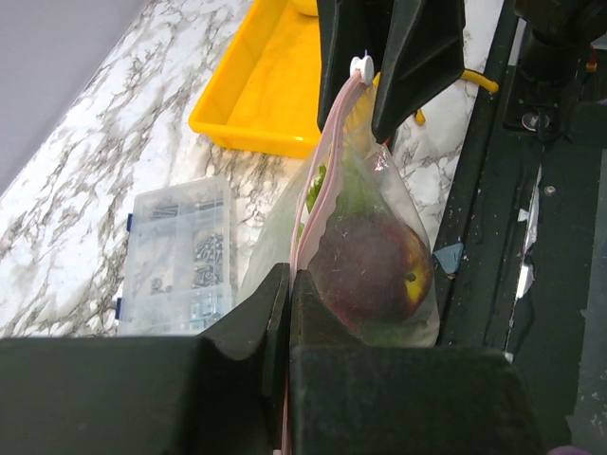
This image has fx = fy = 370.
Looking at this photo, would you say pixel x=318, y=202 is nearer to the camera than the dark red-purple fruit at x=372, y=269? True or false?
True.
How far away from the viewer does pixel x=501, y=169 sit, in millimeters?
450mm.
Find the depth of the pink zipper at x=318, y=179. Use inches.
6.6in.
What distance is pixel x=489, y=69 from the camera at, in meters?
0.516m.
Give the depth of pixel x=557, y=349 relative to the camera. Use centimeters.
35.5cm.
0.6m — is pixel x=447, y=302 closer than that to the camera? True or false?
True.
